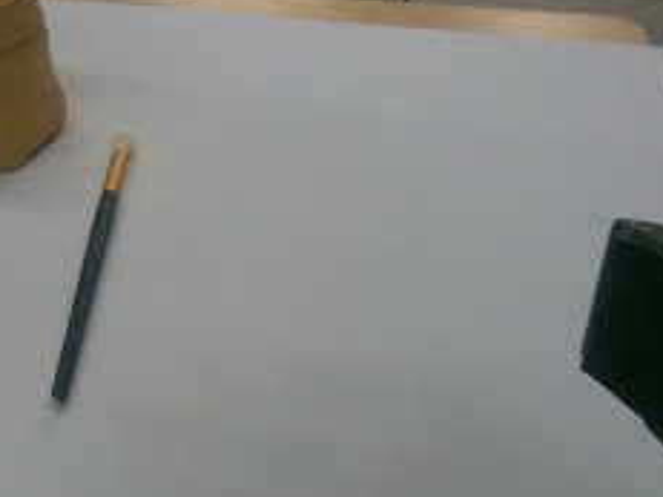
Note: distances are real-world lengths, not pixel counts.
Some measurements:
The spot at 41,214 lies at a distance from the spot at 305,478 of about 16.9 cm.
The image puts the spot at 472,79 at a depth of 36.7 cm.
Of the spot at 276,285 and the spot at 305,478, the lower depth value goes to the spot at 305,478.
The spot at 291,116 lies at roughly 33.2 cm from the camera.
